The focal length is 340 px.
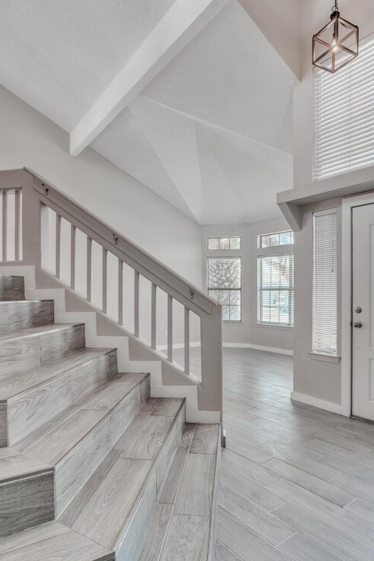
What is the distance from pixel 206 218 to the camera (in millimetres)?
7485

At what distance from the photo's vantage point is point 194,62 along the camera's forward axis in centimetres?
391

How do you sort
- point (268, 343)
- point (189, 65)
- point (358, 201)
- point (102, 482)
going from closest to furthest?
point (102, 482) < point (358, 201) < point (189, 65) < point (268, 343)

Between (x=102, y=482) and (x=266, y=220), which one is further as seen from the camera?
(x=266, y=220)

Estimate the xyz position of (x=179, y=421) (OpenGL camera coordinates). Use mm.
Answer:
(-50, -1000, -2355)

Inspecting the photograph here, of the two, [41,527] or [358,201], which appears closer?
[41,527]

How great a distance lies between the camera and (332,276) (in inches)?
137

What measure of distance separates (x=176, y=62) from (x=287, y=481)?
13.7ft

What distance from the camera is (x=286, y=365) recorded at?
5.52 meters

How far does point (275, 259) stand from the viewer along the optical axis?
23.0 feet

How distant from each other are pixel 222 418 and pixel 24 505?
1.75 metres

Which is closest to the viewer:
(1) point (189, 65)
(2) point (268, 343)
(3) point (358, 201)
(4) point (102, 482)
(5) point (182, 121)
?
(4) point (102, 482)

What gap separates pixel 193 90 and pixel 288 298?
13.5ft

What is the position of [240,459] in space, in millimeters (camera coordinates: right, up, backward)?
(386, -1283, -2368)

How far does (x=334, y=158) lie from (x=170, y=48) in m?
1.86

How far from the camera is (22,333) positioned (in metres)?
2.10

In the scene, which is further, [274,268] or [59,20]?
[274,268]

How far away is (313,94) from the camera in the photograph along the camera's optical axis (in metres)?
3.59

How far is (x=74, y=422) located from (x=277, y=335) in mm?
5644

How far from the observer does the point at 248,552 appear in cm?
150

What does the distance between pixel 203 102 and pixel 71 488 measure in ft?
14.4

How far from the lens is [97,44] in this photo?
13.0ft

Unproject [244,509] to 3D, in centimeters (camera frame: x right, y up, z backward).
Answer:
(32, -126, -181)
